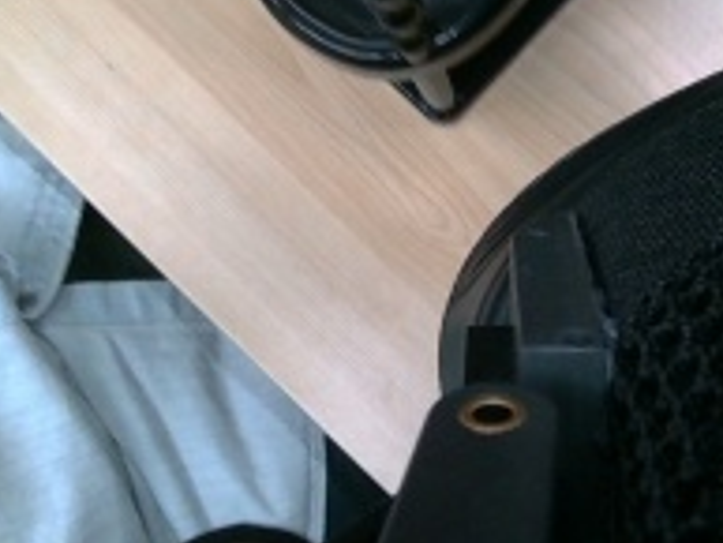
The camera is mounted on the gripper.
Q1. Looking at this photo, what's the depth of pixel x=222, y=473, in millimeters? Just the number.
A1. 487

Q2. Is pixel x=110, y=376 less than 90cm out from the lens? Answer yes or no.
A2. yes

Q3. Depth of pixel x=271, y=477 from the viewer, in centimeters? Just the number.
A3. 49.2

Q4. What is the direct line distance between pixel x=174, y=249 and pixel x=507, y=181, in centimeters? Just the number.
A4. 17.5

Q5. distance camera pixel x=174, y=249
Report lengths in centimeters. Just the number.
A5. 44.6

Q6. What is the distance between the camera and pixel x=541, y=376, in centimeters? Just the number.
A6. 8.1

